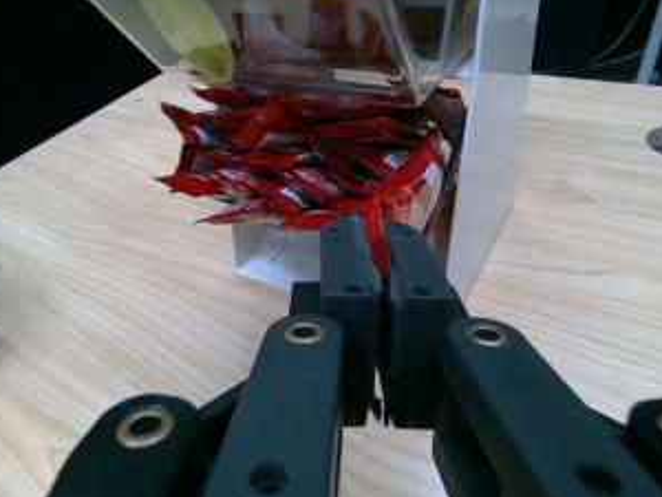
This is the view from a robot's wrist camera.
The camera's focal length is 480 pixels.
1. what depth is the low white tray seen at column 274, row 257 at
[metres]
0.308 m
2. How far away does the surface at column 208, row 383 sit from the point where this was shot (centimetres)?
24.8 cm
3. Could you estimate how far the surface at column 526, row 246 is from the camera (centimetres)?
28.5 cm
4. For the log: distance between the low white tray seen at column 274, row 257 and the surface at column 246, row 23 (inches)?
6.7 in
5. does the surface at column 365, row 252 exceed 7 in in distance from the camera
no
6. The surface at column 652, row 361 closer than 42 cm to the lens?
yes
